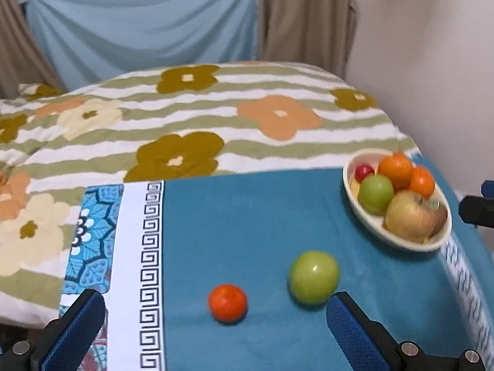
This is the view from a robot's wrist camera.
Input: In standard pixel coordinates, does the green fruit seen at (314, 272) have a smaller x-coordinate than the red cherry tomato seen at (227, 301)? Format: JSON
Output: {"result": "no"}
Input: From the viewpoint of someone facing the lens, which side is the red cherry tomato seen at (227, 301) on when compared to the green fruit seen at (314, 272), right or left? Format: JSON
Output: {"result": "right"}
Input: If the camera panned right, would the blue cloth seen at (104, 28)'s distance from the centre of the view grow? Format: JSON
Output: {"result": "yes"}
